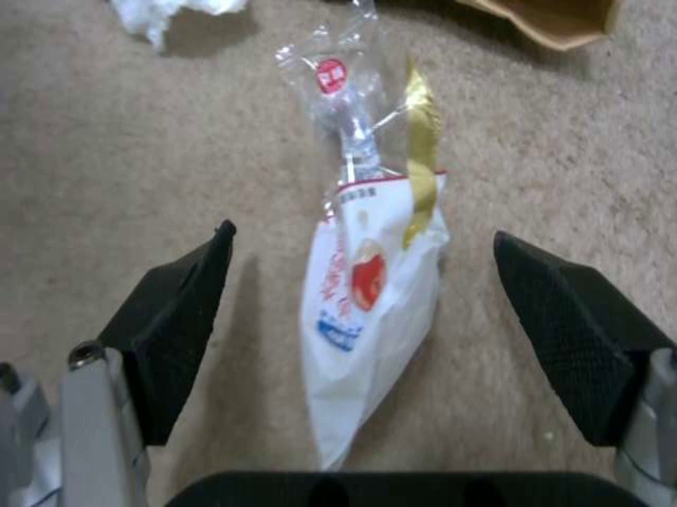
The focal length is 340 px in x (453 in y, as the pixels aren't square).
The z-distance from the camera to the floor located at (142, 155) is 6.1 inches.
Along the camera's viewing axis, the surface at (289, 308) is 5.3 inches out.
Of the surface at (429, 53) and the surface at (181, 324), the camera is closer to the surface at (181, 324).
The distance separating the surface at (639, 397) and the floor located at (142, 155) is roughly 7.2 inches.
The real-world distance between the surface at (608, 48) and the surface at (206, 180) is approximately 8.0 inches.
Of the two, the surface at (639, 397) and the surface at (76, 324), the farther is the surface at (76, 324).
